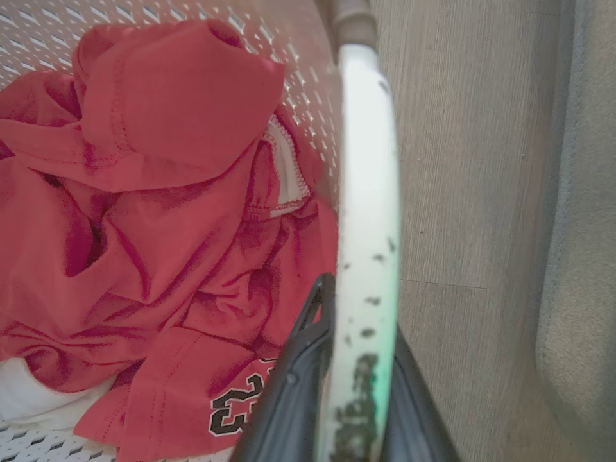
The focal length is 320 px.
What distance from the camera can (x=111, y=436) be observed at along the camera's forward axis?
19.4cm

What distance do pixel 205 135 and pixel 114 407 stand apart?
0.561 ft

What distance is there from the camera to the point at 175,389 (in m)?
0.187

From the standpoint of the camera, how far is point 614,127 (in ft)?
0.491

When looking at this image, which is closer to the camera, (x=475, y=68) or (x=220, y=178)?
(x=220, y=178)

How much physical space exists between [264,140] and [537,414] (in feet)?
1.408

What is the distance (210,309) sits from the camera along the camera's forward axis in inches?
8.45

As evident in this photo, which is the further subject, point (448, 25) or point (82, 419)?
point (448, 25)

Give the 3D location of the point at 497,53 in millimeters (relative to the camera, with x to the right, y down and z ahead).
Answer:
(218, -205, 339)

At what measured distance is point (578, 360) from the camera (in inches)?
7.55

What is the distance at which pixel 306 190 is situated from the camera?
0.205m

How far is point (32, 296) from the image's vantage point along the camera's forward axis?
0.193 meters

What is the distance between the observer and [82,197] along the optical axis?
0.200m

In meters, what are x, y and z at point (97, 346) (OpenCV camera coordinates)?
(-0.132, 0.073, 0.213)

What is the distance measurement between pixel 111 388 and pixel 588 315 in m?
0.312

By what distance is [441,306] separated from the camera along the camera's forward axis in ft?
1.172

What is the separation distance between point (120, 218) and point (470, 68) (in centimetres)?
37.6

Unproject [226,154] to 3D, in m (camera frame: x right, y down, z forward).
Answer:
(-0.042, -0.040, 0.172)

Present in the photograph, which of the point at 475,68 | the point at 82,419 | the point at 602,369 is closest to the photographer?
the point at 602,369

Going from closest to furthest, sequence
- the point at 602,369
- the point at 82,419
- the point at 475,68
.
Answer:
the point at 602,369, the point at 82,419, the point at 475,68

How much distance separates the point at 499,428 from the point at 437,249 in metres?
0.226

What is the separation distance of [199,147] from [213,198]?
3.4 cm
